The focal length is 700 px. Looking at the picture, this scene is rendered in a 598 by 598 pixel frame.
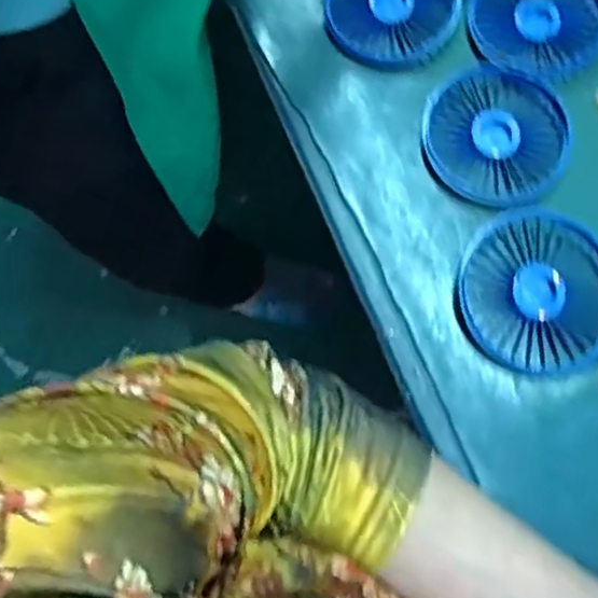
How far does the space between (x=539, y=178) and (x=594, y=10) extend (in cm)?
12.5

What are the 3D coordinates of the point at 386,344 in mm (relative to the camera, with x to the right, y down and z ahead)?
(50, 22, 404)

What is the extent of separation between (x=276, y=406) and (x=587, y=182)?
233 mm

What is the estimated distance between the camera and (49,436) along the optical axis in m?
0.248

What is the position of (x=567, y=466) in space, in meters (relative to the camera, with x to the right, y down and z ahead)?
(0.142, 0.084, 0.383)

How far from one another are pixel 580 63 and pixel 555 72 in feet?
0.055

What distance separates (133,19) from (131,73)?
4.1 cm

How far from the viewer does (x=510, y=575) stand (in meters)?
0.315

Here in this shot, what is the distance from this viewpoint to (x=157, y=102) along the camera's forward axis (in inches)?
19.72

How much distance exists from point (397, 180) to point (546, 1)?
0.521 ft

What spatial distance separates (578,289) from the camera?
0.388 metres

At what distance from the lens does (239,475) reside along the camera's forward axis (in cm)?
29.4

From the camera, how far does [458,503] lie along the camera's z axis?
328 millimetres

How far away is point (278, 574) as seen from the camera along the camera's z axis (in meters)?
0.296

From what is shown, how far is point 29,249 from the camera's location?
115.3 centimetres

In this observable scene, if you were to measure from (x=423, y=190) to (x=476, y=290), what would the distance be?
0.221 ft

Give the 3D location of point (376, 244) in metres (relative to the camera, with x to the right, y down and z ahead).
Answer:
(0.046, -0.034, 0.411)

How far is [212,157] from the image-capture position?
61.5 centimetres
